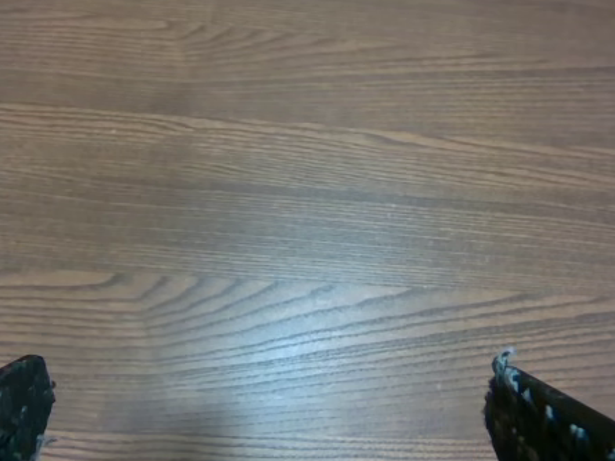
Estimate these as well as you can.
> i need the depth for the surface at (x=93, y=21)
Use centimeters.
It's 45.7 cm away.
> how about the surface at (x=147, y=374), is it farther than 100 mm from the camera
yes
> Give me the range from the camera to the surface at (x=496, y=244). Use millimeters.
433 mm.
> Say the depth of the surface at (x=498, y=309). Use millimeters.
409 mm, roughly.
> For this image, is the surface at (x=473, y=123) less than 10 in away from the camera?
no
